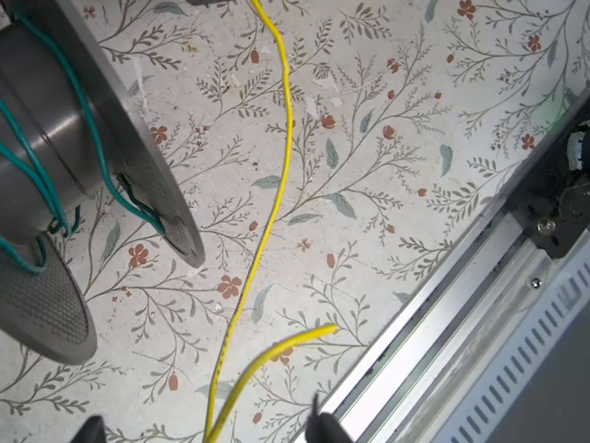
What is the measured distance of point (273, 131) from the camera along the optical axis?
0.328 meters

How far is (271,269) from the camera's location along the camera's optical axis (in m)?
0.320

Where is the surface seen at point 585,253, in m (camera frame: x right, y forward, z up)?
(0.265, 0.447, -0.027)

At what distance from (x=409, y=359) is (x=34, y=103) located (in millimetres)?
336

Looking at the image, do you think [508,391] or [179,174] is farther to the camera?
[508,391]

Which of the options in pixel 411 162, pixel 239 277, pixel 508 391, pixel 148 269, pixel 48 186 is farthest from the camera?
pixel 508 391

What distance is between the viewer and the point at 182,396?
28.6 centimetres

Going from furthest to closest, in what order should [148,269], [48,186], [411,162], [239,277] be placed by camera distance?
[411,162], [239,277], [148,269], [48,186]

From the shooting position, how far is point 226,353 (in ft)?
0.989

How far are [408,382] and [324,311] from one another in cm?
9.4

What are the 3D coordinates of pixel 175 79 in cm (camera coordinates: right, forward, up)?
(-9.5, 29.7, 10.5)

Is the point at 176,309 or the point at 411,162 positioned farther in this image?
the point at 411,162

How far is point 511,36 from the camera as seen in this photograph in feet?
1.412

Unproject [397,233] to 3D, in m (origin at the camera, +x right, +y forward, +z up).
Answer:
(0.082, 0.368, -0.009)

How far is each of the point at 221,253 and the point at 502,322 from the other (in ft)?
0.865

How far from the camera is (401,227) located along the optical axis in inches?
14.55

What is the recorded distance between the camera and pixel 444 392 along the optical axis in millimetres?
376

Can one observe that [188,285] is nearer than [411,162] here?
Yes

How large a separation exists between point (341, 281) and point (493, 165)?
18.3 centimetres

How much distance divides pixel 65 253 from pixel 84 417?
10.9cm

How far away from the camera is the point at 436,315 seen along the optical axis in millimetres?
379

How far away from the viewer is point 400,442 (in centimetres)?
35.6

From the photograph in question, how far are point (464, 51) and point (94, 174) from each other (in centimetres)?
36.6
